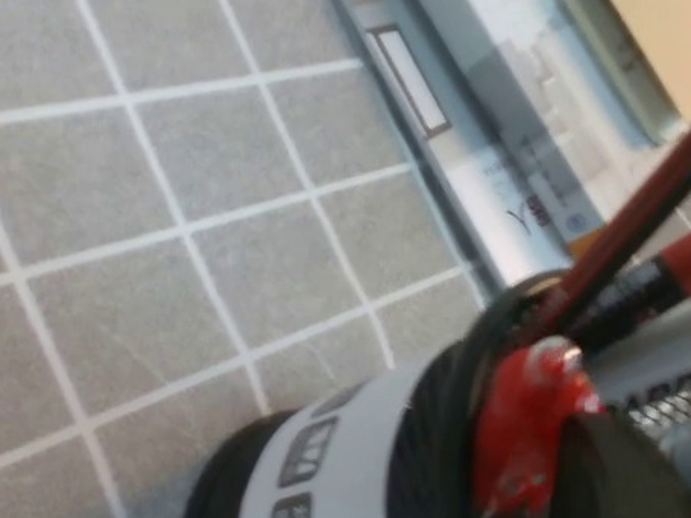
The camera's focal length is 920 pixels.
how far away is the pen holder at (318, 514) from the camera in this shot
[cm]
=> 17.2
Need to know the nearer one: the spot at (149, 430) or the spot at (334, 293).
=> spot at (149, 430)
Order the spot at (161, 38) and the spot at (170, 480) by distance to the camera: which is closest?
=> spot at (170, 480)
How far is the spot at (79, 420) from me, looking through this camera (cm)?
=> 20.8
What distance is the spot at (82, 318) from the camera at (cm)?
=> 21.7
